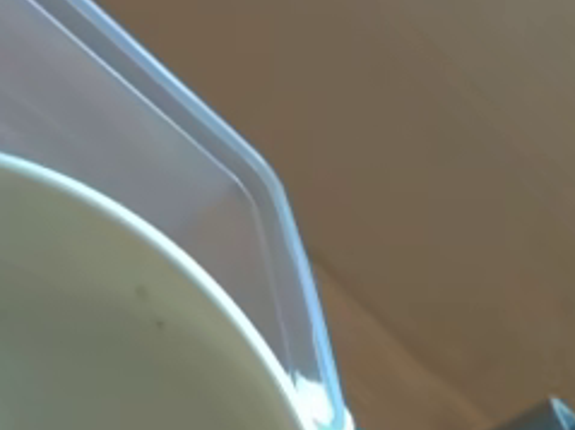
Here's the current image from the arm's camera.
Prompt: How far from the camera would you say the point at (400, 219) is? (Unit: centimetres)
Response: 69.8cm

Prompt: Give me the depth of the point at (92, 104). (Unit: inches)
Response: 14.3in

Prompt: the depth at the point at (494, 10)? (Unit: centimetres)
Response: 60.7cm

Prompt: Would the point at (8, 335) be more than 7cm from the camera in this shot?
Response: yes

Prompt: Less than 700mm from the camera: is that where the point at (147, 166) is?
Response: yes

